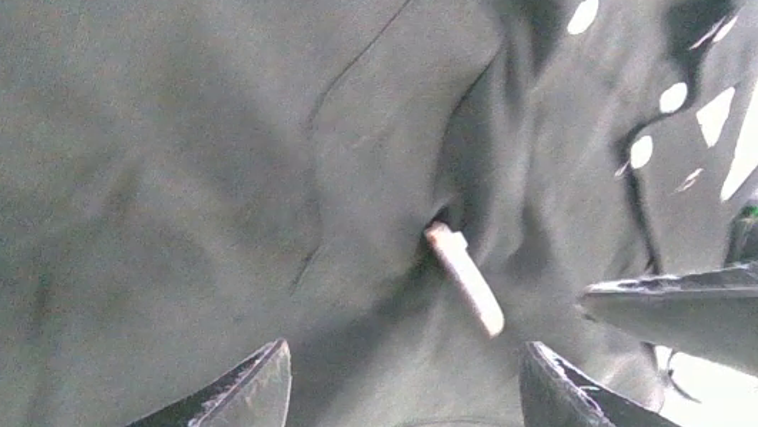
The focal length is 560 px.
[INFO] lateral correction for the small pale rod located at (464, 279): Right by 21 mm.
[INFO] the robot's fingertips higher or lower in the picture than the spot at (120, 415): Higher.
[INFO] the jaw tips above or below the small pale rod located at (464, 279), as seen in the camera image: Below.
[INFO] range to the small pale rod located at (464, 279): 191 mm.
